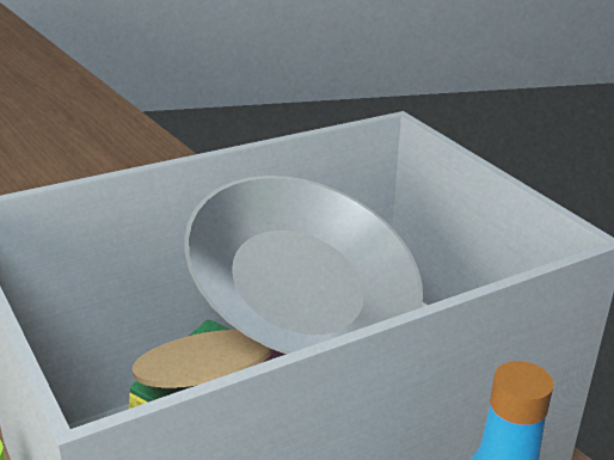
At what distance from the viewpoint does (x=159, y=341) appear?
0.724m

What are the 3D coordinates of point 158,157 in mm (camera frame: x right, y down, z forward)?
(-203, -99, 1170)

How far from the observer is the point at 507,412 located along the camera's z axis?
419 mm

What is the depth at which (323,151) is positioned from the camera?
72.0 cm

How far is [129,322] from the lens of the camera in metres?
0.700

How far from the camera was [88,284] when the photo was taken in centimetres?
66.4

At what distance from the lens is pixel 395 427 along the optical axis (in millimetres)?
523

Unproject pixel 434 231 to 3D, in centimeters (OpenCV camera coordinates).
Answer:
(11.2, 0.1, 74.3)

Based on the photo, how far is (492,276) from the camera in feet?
2.246

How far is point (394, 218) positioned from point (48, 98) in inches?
29.72

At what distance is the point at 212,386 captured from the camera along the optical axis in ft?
1.419
